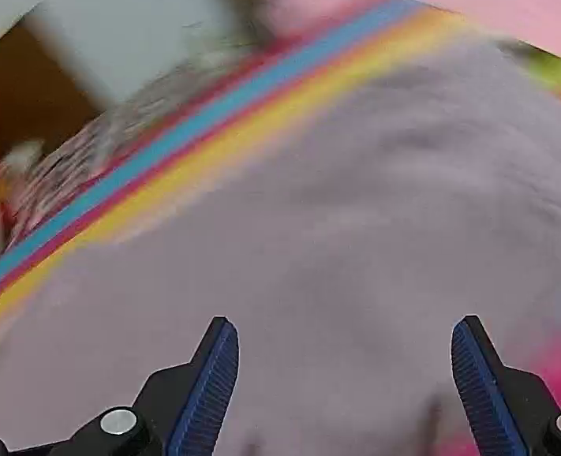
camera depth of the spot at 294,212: 26 centimetres.
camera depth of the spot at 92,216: 46 centimetres.
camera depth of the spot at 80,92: 153 centimetres.
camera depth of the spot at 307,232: 24 centimetres.
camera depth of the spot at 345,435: 16 centimetres.
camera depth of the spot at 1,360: 35 centimetres.
